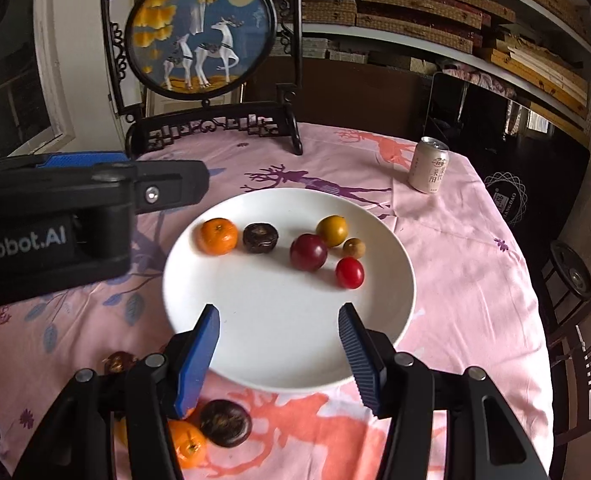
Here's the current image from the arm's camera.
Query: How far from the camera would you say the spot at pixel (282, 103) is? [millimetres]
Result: Roughly 500 mm from the viewpoint.
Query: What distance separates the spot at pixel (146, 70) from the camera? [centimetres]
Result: The depth is 38.2 cm.
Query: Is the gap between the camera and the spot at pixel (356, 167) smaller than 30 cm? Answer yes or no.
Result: No
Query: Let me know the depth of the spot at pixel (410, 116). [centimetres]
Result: About 96.8 cm from the camera.
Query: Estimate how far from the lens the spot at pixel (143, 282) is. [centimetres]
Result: I'd say 26.7 cm.
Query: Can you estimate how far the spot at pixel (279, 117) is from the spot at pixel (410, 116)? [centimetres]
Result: 74.7 cm or so.
